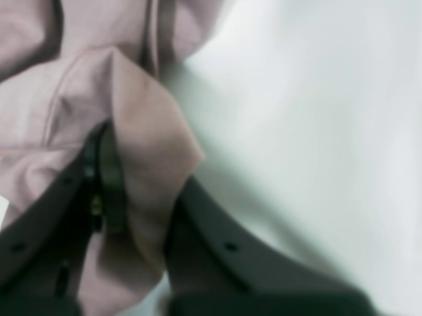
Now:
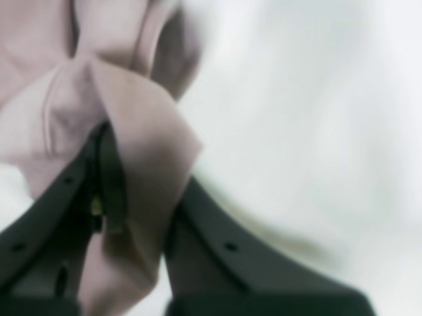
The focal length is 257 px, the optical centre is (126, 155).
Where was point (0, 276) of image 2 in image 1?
on the gripper
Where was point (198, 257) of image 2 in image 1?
on the gripper
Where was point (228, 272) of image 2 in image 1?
on the gripper
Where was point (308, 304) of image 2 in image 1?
on the gripper
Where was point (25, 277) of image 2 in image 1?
on the gripper
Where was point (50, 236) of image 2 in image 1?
on the gripper
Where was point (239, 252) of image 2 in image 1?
on the gripper
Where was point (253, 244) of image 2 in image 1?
on the gripper
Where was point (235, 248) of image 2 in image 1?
on the gripper
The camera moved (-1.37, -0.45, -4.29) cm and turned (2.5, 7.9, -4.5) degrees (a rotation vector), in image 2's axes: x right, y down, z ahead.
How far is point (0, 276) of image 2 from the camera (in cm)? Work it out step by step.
Same point in image 1: it moves with the camera, so can't triangulate
Estimated depth ≈ 5.0 cm
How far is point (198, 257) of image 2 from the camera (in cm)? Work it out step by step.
Same point in image 1: it moves with the camera, so can't triangulate
Estimated depth ≈ 6.6 cm
